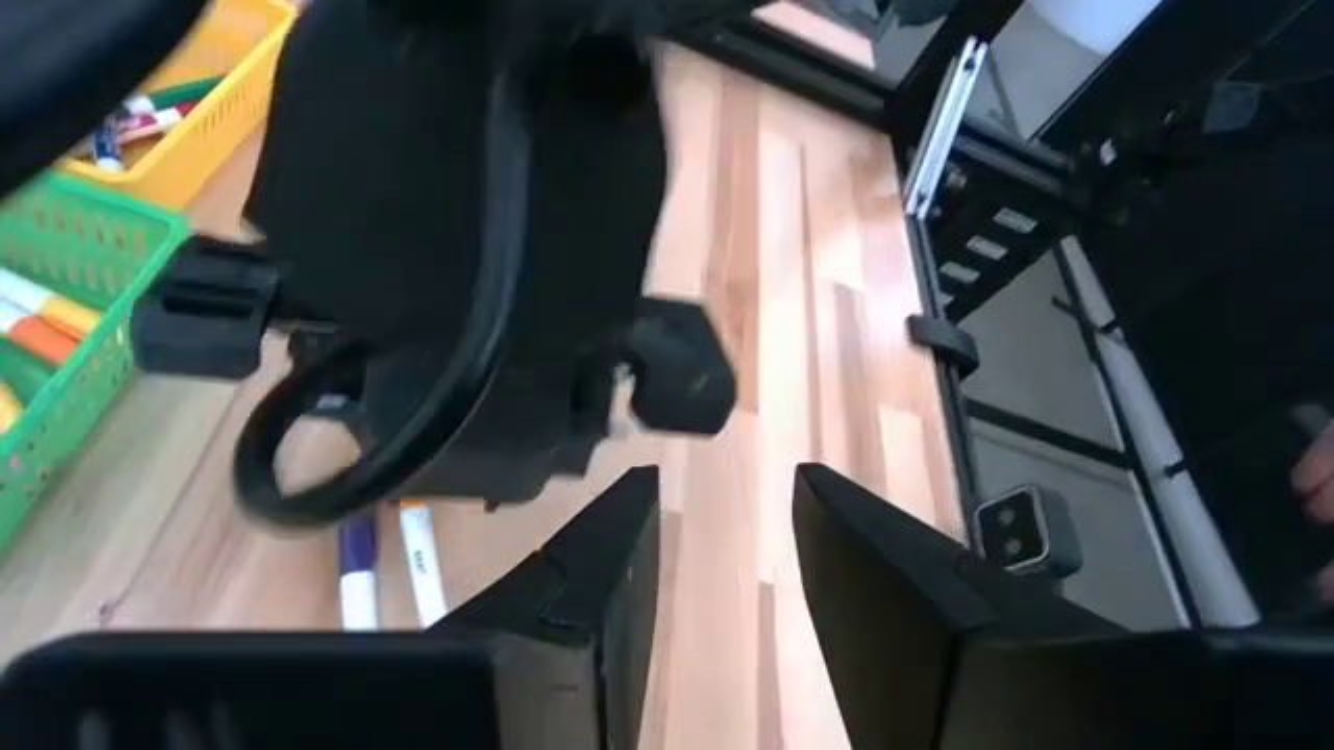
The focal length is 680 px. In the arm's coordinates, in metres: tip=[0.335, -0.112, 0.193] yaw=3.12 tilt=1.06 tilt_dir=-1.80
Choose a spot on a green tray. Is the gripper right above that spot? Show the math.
Green tray: pixel (90, 240)
Spot straight below the gripper: (521, 740)
Gap right in the image ≈ -0.204 m
Gap up in the image ≈ 0.160 m
Image right, in the arm's axes = (cos(yaw), sin(yaw)) = (cos(3.12), sin(3.12)) = (-1.000, 0.022)
Image up, in the arm's axes = (-sin(yaw), cos(yaw)) = (-0.022, -1.000)
Move = gap right × image right + gap up × image up = -0.204 × (-1.000, 0.022) + 0.160 × (-0.022, -1.000) = (0.200, -0.164) m
Target = tip + move = (0.335, -0.112) + (0.200, -0.164) = (0.535, -0.276) m
Length of the move = √(0.200² + (-0.164)²) = 0.259 m
Lined up (within 0.02 m)? 0.259 ≥ 0.02, so no
